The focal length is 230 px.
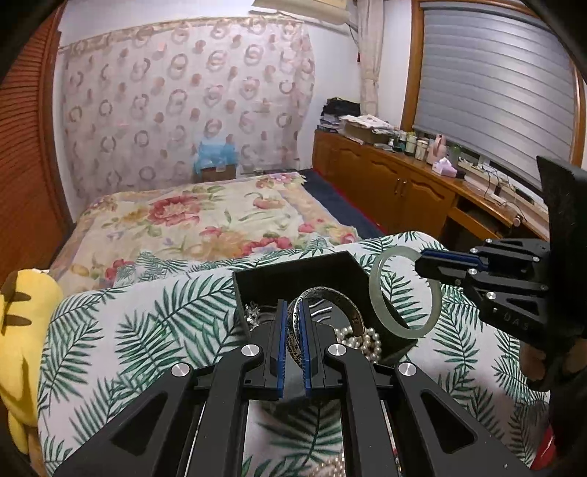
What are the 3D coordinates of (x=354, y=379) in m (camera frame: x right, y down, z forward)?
(0.019, 0.041, 0.061)

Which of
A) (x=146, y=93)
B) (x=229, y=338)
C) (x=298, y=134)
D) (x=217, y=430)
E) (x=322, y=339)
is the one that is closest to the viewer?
(x=217, y=430)

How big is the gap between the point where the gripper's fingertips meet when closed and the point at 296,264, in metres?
0.096

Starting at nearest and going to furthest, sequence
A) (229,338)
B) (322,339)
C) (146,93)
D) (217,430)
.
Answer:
(217,430), (322,339), (229,338), (146,93)

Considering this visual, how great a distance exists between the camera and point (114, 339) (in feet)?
0.574

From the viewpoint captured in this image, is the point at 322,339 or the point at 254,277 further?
the point at 254,277

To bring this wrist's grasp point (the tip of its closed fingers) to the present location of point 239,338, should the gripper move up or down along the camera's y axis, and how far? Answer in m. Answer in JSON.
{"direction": "down", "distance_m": 0.054}

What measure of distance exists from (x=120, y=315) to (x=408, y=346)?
301 millimetres

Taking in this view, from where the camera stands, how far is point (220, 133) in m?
1.689

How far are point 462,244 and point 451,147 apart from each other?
686 mm

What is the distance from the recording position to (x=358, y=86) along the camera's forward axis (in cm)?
179.6

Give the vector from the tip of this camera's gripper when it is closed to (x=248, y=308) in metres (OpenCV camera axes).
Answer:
(-0.045, 0.025, 0.091)

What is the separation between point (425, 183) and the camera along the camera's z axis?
116.2 cm

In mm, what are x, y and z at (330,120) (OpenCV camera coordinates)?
(348, -1218, 1866)

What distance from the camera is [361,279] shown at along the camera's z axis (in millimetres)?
226

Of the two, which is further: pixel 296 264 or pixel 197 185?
pixel 197 185

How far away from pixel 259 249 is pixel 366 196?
119.0 centimetres

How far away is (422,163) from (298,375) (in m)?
1.596

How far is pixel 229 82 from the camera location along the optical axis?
4.722 feet

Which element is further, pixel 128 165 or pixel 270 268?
pixel 128 165

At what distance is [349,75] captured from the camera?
172.7cm

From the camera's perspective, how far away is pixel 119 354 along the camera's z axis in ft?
0.538

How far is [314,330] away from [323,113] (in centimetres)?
229.7

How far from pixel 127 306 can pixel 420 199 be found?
1.452 metres

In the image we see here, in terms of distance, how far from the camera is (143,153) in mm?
1442

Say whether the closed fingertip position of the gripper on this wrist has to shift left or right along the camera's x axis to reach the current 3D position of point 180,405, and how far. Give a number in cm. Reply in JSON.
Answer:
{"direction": "left", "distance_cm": 3.3}

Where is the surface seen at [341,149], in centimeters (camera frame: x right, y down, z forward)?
(41.5, -86.1, 176.7)
